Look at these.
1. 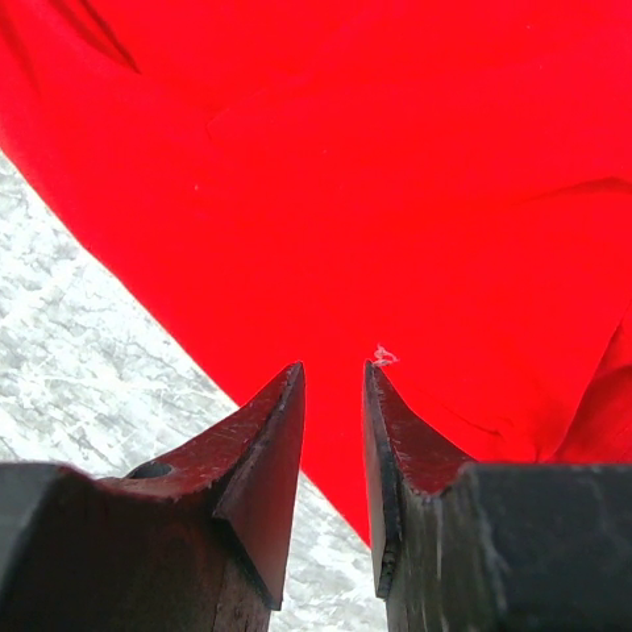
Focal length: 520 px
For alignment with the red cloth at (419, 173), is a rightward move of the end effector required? Yes.
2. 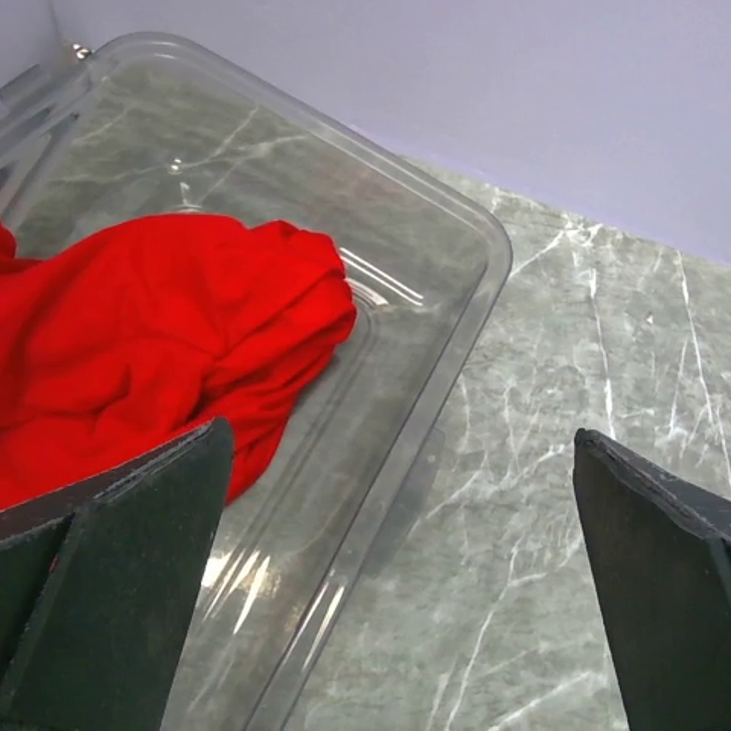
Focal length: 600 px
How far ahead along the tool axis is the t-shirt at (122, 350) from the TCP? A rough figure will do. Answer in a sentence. Moving straight along its axis, the tool tip reaches the level of the t-shirt at (122, 350) after 14 centimeters.
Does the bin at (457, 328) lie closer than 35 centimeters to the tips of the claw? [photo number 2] Yes.
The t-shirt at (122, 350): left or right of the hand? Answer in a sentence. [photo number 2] The lateral correction needed for the t-shirt at (122, 350) is to the left.
